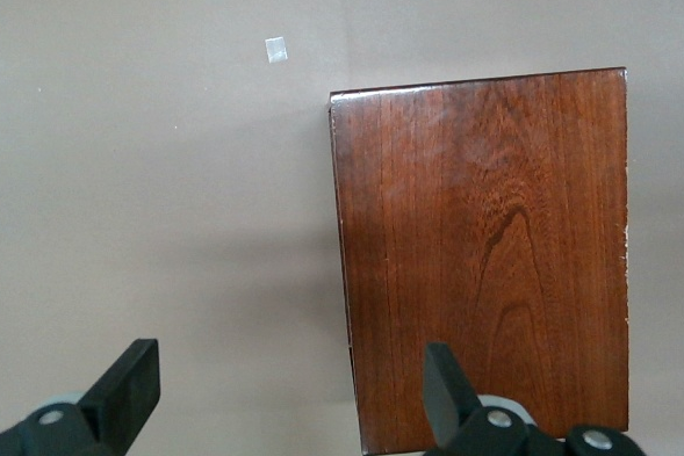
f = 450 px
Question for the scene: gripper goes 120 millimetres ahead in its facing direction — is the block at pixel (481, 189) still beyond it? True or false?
True
